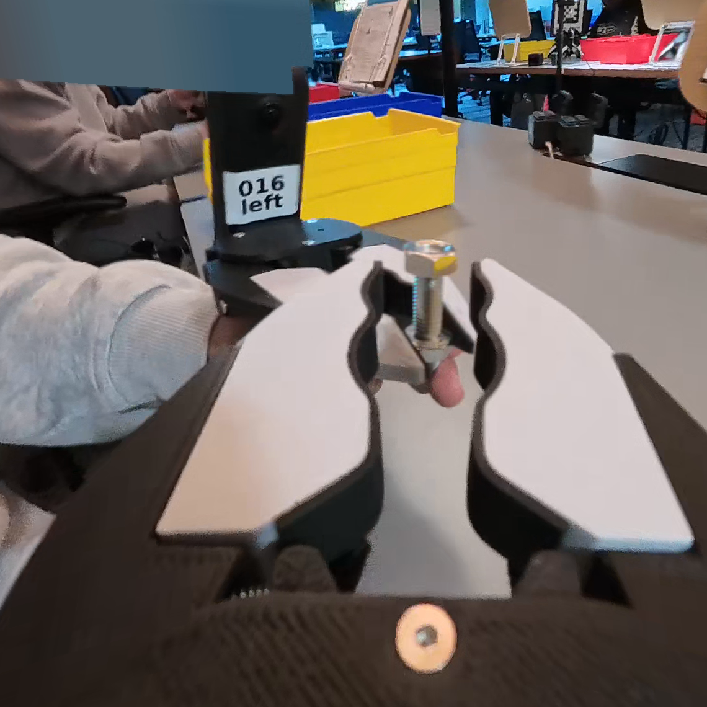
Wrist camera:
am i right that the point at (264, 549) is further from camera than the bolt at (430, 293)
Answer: No
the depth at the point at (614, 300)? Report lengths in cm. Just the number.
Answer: 38.0
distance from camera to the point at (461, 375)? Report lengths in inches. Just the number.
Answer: 13.2
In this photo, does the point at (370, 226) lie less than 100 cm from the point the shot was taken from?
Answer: Yes
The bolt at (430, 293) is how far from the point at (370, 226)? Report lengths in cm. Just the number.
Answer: 46.7
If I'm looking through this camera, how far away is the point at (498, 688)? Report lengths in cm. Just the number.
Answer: 5.0
